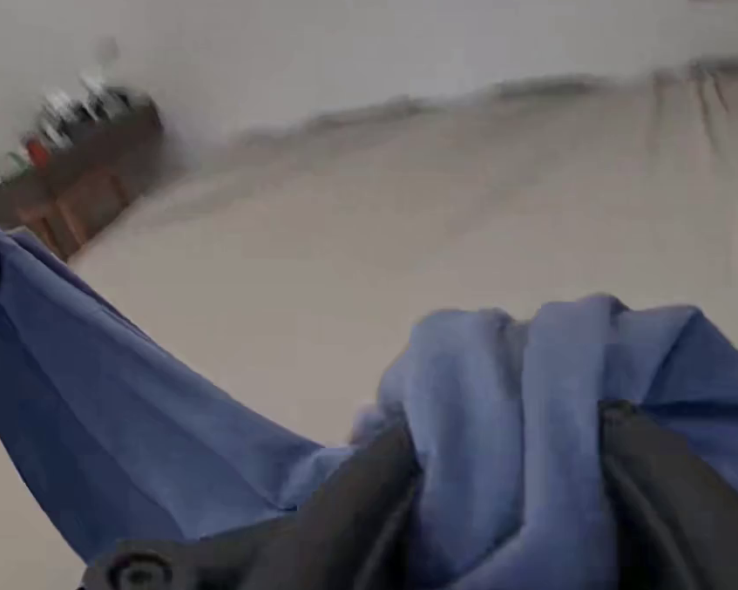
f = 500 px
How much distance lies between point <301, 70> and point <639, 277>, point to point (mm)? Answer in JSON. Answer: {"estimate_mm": 1302}
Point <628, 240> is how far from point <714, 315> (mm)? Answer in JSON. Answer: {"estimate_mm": 192}
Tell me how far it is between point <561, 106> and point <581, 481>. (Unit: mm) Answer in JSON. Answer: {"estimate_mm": 1200}
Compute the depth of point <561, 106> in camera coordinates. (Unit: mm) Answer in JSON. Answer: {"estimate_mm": 1085}
